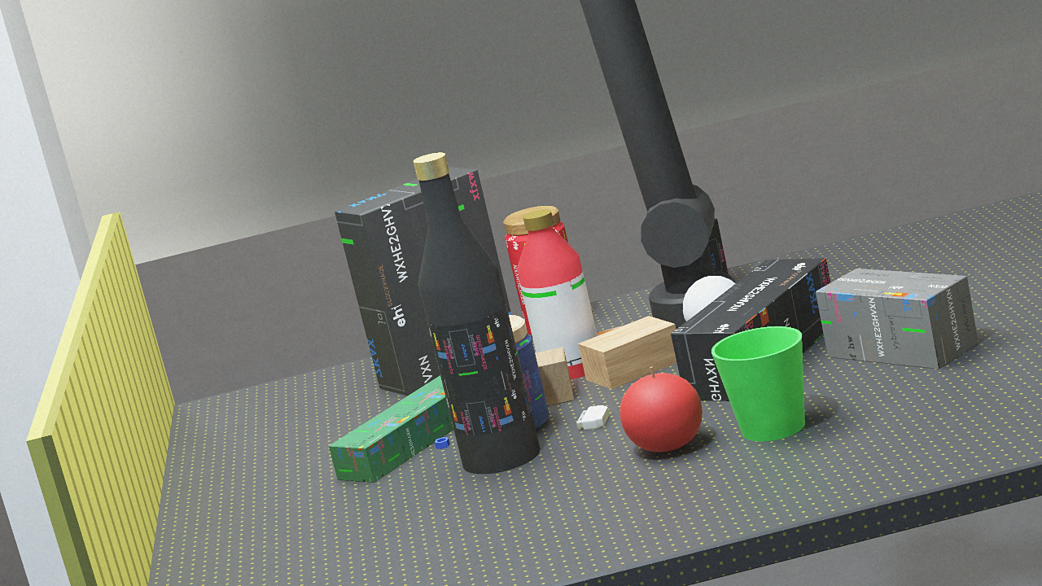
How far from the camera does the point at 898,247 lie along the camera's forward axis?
7.886 ft

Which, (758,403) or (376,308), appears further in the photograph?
(376,308)

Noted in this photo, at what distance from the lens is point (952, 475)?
70.00 inches

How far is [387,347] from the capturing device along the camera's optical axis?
228.6 cm

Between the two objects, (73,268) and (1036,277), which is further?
(73,268)

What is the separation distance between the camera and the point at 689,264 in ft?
7.466

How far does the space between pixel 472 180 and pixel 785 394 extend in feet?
1.733

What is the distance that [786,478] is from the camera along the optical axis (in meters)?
1.849

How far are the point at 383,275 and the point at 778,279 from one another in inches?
16.37

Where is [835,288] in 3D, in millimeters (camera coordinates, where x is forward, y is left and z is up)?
(2089, -306, 4)

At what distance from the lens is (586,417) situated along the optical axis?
81.53 inches

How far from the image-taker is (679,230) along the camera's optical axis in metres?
2.266

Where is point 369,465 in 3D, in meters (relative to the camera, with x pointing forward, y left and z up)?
(2.057, 0.146, -0.166)

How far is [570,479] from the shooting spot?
1.958 metres

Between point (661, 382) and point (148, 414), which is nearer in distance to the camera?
point (661, 382)

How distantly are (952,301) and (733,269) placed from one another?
46.8 centimetres

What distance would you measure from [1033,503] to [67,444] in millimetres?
2260
